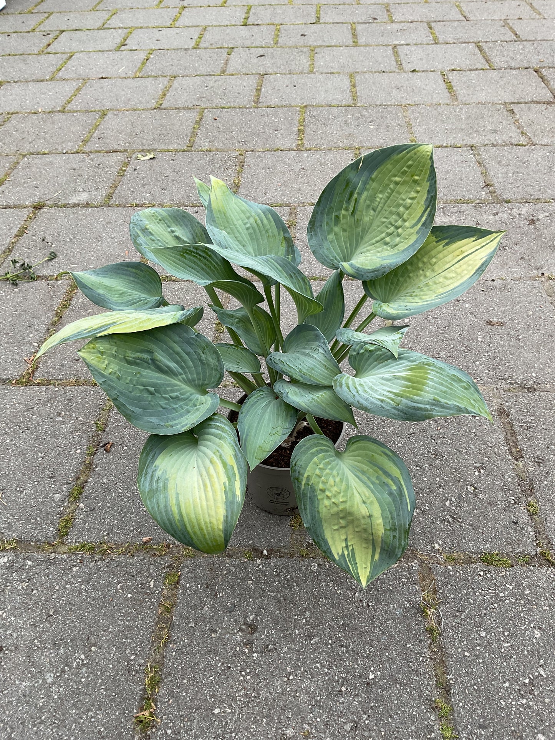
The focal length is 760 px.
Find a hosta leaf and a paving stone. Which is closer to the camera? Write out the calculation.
Hosta leaf: pixel (122, 323), depth ≈ 80.8 cm
Paving stone: pixel (173, 177), depth ≈ 184.4 cm
Depths: 80.8 < 184.4
Closer: hosta leaf
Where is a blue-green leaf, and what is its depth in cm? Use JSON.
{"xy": [407, 385], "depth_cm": 80.2}
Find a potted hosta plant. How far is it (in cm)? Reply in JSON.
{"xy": [292, 365], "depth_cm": 87.8}
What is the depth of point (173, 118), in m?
2.127
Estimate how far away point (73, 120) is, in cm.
212.8
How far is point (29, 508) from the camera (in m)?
1.132
